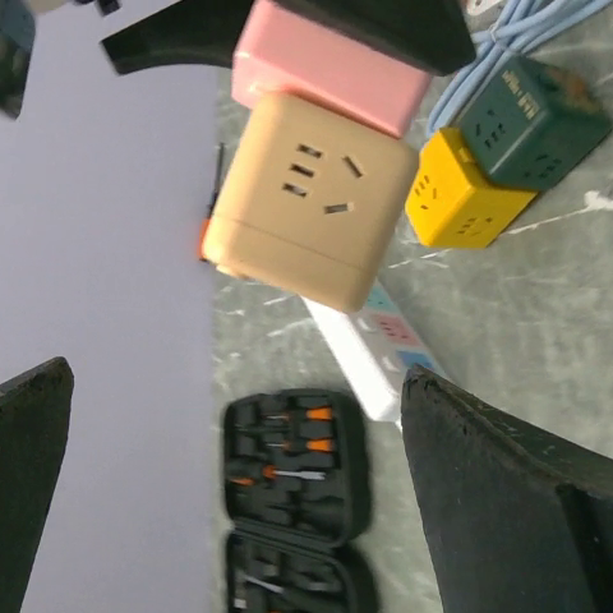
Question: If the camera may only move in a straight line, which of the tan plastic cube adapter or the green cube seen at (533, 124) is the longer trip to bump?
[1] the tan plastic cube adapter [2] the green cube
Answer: 2

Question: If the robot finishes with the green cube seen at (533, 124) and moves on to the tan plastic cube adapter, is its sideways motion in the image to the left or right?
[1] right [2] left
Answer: 2

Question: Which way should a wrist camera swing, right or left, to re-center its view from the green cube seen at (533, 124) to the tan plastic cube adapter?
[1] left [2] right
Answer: 1

